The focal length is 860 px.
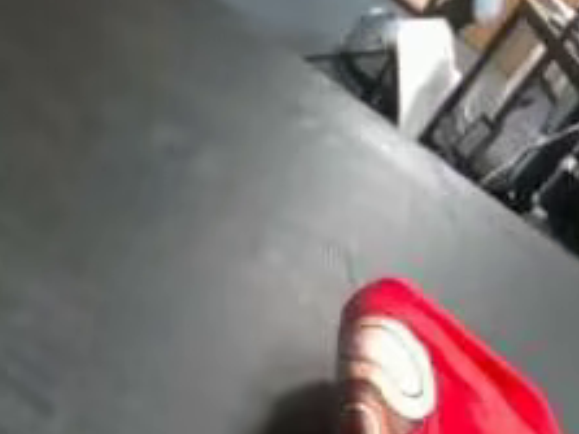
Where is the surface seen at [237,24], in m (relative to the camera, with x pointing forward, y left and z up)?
(0.558, 0.032, 0.119)

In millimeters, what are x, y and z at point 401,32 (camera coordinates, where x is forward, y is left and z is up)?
(3093, -399, 642)

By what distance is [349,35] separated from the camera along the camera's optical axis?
4013mm

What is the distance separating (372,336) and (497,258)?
28.0 centimetres

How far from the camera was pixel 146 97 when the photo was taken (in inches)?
15.62

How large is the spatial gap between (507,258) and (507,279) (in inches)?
1.10

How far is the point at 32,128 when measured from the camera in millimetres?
317

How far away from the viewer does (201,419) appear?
0.803 ft

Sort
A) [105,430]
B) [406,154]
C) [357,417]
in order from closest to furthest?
1. [105,430]
2. [357,417]
3. [406,154]

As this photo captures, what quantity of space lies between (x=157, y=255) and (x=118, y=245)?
1.5 centimetres

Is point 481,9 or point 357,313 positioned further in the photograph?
point 481,9

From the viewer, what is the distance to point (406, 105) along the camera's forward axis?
318.2cm

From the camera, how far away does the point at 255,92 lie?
0.485 meters

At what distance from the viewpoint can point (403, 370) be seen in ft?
0.813

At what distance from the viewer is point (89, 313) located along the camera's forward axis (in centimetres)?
25.4

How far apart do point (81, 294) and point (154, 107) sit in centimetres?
15.2

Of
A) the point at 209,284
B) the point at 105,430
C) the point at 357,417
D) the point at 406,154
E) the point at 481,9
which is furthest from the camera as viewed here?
the point at 481,9

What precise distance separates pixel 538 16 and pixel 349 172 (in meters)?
2.405

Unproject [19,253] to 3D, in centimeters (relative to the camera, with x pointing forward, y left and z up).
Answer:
(25.7, 7.9, -1.1)

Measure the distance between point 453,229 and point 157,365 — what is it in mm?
291

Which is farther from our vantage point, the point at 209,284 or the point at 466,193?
the point at 466,193

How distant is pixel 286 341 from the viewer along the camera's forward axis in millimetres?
306

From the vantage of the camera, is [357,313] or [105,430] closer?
[105,430]
